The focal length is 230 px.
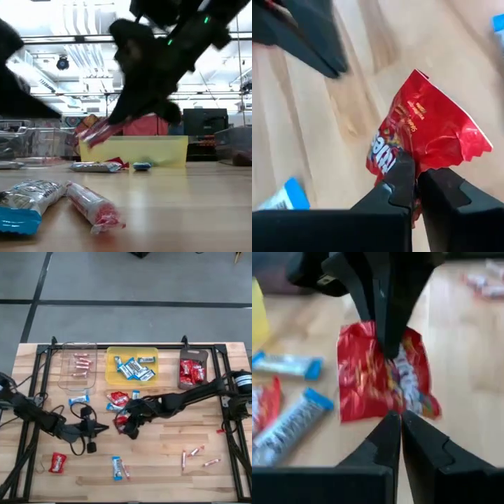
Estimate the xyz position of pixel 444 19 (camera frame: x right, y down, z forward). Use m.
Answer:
(0.058, -0.093, 0.194)

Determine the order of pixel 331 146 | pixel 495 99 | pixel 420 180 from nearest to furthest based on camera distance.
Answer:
pixel 420 180 → pixel 495 99 → pixel 331 146

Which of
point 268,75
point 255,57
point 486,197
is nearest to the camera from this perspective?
point 486,197

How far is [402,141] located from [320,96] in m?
0.156

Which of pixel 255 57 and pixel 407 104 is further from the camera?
pixel 255 57

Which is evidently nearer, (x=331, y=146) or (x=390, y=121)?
(x=390, y=121)

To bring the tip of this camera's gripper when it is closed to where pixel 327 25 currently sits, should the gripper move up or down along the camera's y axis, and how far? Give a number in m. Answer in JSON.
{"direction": "up", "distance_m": 0.076}

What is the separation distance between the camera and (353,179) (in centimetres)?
20.1

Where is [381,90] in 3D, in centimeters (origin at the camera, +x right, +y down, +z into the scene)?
(0.4, -3.2, 20.8)

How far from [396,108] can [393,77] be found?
8.8cm

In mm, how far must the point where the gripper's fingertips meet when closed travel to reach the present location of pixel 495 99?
90

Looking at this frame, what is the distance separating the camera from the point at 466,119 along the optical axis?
103mm

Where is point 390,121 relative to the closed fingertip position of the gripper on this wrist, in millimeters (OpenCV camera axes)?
(-13, -20, 17)

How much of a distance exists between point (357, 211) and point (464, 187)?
0.044 meters

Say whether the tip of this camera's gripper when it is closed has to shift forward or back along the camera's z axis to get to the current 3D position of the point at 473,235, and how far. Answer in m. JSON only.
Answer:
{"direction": "back", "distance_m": 0.061}

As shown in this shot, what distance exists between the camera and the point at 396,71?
205 mm

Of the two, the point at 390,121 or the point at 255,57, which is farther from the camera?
the point at 255,57

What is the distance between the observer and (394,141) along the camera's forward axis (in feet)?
0.389

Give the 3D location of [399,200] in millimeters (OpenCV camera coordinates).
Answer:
(6, 20, 62)

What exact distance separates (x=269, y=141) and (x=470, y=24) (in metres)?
0.238

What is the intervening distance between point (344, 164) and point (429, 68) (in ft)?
0.371

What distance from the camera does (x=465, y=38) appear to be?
180 millimetres

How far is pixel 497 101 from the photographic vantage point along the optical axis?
0.157 meters

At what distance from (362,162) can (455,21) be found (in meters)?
0.145

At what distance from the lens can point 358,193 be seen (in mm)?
195

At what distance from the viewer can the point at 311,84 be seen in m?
0.256

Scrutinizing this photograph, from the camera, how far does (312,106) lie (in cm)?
24.8
